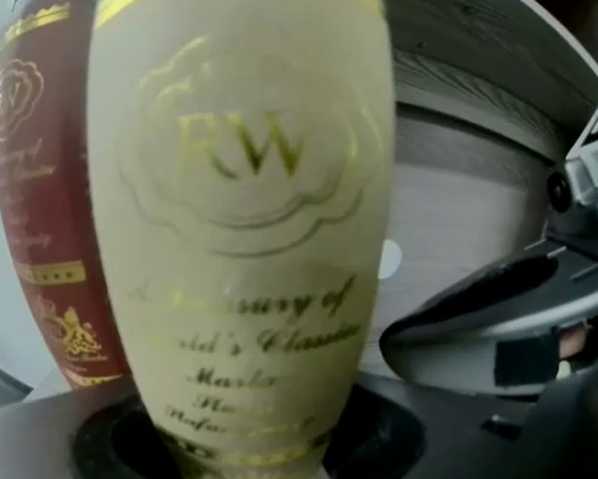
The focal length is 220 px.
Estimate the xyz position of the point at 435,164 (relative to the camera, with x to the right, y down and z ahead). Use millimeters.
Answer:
(159, -87, 239)

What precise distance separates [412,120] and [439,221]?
122mm

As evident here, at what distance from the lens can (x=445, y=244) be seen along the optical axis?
0.272 metres

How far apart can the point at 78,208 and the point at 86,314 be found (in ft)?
0.144

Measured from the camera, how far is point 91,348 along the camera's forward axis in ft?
0.206

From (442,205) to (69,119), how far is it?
327 mm

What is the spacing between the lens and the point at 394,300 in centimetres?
28.7

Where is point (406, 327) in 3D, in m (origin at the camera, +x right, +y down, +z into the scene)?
(0.055, 0.043, 0.103)

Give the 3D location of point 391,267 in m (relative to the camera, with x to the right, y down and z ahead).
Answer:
(0.117, 0.034, 0.272)

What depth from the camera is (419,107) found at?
21.0 cm

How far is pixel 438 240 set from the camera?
0.268 meters

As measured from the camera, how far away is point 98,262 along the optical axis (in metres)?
0.063

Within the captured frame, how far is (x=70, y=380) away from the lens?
6.5 centimetres

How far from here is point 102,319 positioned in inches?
2.58

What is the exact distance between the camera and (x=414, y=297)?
0.949ft
